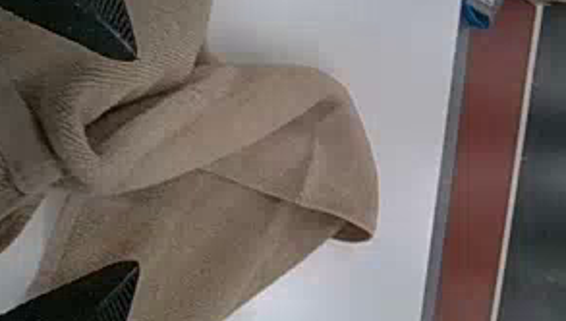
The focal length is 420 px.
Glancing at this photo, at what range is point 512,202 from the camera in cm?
283.8

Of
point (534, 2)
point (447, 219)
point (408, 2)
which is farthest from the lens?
point (534, 2)

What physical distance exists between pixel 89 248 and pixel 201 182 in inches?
3.58

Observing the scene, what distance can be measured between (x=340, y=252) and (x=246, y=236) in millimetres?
141

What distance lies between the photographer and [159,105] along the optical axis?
280 millimetres

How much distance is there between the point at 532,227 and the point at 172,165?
3.552 m

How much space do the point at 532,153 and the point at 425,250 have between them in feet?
9.495

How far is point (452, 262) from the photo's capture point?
2.359 metres

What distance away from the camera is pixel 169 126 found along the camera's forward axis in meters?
0.283

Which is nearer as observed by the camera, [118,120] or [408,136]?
[118,120]

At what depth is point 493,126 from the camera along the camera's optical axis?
8.107 ft

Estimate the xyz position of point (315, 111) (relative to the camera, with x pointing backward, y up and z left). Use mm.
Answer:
(-376, 44, -30)

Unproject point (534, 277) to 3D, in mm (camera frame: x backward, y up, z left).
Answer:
(-3360, -968, -2078)

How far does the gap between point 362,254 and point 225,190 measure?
8.07 inches

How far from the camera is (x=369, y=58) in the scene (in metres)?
0.445

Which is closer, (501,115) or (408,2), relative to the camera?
(408,2)

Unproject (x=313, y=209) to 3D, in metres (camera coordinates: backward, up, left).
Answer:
(-0.385, -0.045, -0.029)

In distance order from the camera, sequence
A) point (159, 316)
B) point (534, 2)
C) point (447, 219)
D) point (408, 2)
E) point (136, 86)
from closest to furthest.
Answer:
1. point (136, 86)
2. point (159, 316)
3. point (408, 2)
4. point (447, 219)
5. point (534, 2)

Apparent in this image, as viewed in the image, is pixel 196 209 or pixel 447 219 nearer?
pixel 196 209

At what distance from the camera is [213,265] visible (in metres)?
0.332

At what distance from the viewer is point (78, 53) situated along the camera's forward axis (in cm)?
24.8

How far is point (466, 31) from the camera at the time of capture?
6.897 ft

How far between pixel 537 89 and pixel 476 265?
132.6 cm
